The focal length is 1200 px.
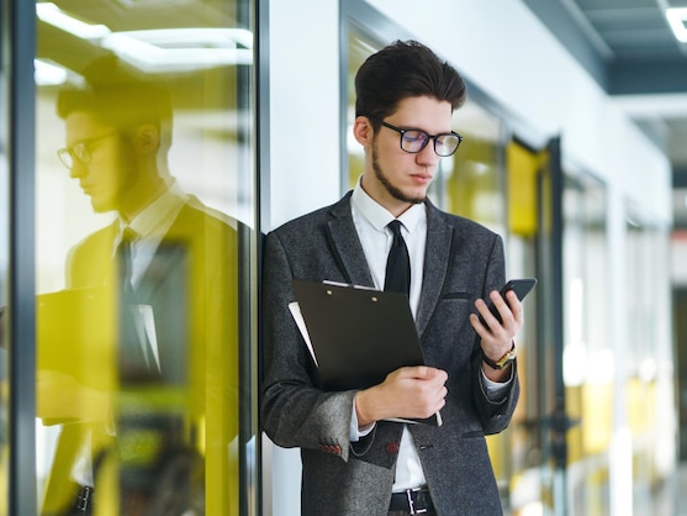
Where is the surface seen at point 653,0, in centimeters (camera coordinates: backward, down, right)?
(-636, -136, 164)

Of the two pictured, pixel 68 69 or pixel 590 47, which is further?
pixel 590 47

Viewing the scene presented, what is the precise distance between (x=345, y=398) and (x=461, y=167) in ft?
8.31

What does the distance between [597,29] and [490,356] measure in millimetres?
5261

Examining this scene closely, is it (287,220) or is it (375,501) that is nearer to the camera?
(375,501)

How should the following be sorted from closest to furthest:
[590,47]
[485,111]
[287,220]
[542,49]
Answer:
[287,220] < [485,111] < [542,49] < [590,47]

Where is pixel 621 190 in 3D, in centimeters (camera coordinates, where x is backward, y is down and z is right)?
(-906, -51, 210)

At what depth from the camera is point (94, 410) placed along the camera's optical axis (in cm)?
216

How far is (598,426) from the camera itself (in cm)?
804

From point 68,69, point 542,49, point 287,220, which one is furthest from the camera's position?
point 542,49

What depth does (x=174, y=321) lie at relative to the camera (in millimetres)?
2474

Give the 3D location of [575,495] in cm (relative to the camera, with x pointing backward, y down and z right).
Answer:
(-711, 141, 138)

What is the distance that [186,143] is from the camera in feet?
8.33

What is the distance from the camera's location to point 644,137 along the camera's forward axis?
10.3 metres

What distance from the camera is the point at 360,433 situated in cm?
233

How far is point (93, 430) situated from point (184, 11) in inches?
36.2

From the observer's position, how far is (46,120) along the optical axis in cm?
201

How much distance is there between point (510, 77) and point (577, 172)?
204cm

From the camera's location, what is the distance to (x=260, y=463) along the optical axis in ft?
9.05

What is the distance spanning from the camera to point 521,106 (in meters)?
5.60

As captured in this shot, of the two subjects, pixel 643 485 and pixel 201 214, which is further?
pixel 643 485

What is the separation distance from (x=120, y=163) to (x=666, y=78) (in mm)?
6364

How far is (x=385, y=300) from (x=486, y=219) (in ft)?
9.78
